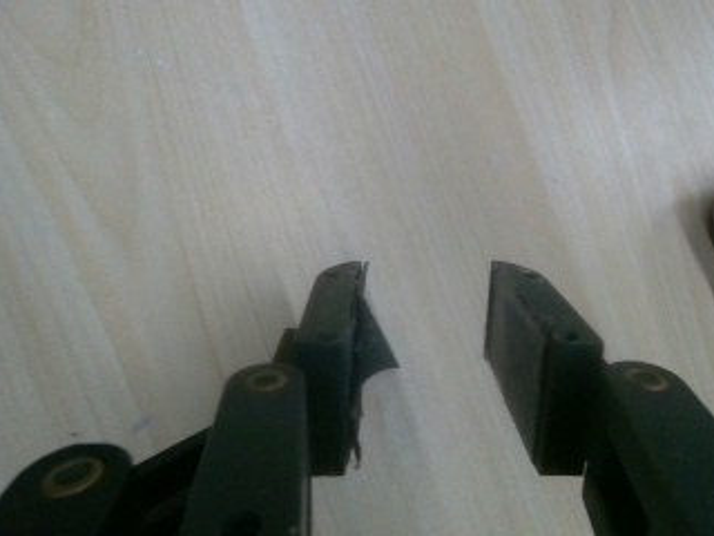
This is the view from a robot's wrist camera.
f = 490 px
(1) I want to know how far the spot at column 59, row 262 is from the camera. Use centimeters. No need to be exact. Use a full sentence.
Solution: The estimated depth of the spot at column 59, row 262 from the camera is 12 cm.
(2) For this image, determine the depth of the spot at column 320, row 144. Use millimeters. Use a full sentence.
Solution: In camera coordinates, the spot at column 320, row 144 has a depth of 143 mm.
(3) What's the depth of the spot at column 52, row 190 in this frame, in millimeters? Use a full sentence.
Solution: The distance from the camera to the spot at column 52, row 190 is 121 mm.
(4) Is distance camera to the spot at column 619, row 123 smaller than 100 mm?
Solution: No
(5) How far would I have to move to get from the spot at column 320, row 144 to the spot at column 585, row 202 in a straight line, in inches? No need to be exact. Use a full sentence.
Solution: Between the spot at column 320, row 144 and the spot at column 585, row 202, the distance is 4 in.
